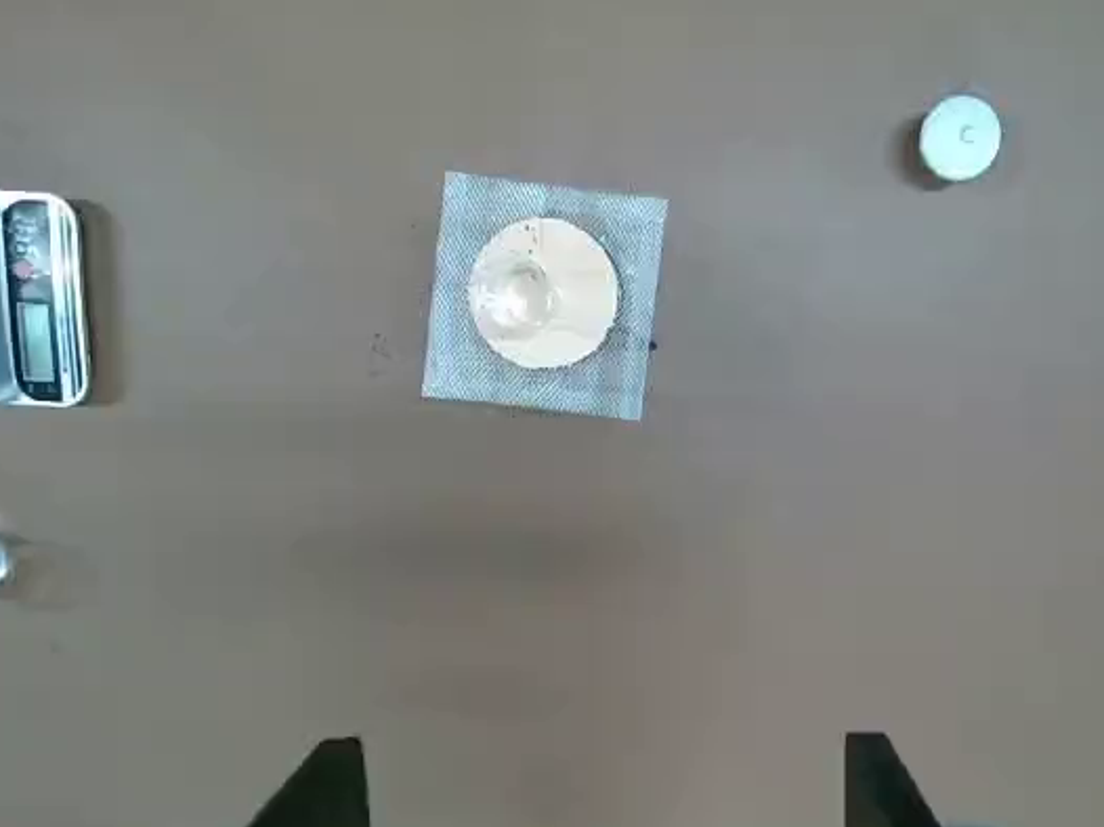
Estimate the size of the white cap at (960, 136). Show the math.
Actual size: about 5.3 cm
Edge pixels: (960, 95), (960, 181)
Size in the image = 181 - 95 = 86 px
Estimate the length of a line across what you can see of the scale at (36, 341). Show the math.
Actual size: about 14.8 cm
Edge pixels: (36, 194), (36, 406)
Size in the image = 406 - 194 = 212 px
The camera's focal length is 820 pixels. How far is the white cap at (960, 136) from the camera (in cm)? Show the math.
Distance from the camera = focal length * actual size / size in the image = 820 * 5.3 / 86 = 50.5 cm
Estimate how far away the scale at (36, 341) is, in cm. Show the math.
Distance from the camera = focal length * actual size / size in the image = 820 * 14.8 / 212 = 57.2 cm
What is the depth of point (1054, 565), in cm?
60.5
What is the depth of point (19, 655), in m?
0.636
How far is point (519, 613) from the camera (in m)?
0.621
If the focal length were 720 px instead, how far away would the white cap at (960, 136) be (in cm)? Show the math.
Distance from the camera = focal length * actual size / size in the image = 720 * 5.3 / 86 = 44.4 cm
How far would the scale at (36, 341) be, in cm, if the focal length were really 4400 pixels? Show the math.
Distance from the camera = focal length * actual size / size in the image = 4400 * 14.8 / 212 = 307.2 cm
